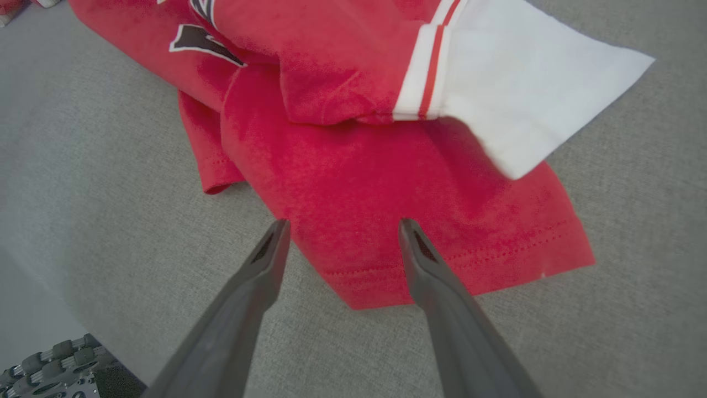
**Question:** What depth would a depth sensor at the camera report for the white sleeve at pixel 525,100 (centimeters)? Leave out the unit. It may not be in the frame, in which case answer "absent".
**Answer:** 13.5

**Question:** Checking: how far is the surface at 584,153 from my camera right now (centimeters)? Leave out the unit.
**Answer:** 12.8

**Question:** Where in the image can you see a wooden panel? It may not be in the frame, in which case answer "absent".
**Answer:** absent

